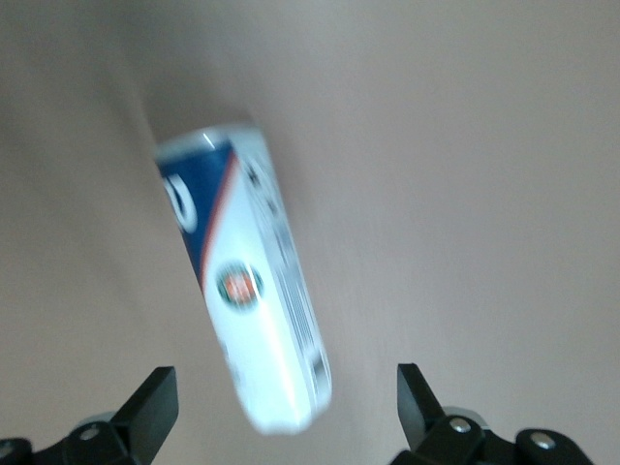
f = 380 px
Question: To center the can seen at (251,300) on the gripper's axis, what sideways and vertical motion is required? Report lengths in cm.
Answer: 2.3 left, 1.6 up

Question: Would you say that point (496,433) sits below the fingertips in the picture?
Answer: yes

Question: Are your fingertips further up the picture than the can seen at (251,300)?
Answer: no

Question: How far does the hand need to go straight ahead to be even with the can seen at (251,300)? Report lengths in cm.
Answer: 5.2

